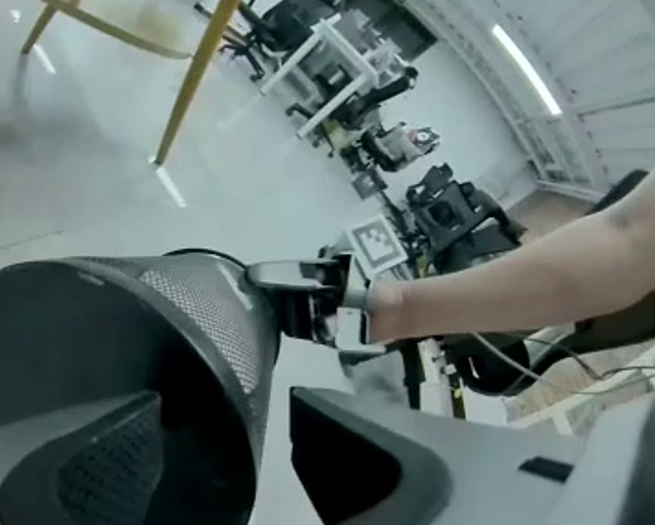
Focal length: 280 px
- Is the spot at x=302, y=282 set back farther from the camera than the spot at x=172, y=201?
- No
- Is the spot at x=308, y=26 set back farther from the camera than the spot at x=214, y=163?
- Yes
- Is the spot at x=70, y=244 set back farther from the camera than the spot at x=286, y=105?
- No
